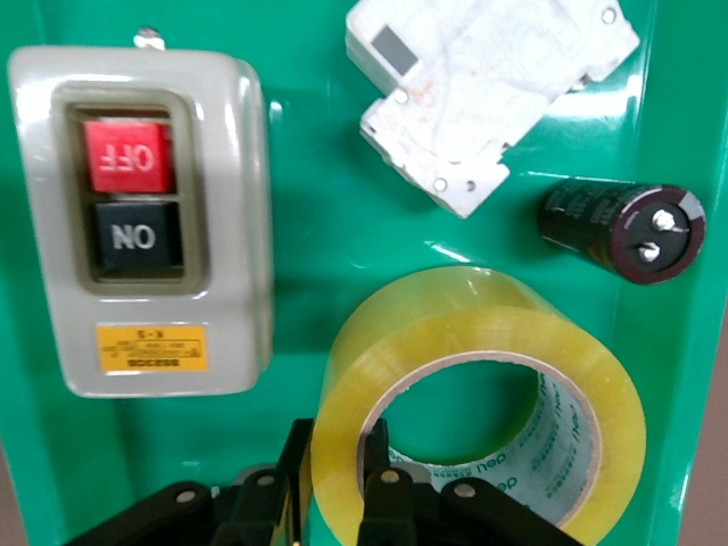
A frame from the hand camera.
To push the white breaker toward the black capacitor, which side of the white breaker does my hand go on, left or right, from the camera's view?
left
If the picture were flipped upside down, would the tape be above the white breaker?
yes
After a left-right flip of the picture, where would the white breaker sit relative to the black capacitor: left or right?
right
A caption banner slides in from one edge of the photo. From which edge, top or bottom, must it come to cover the white breaker before the black capacitor?
top
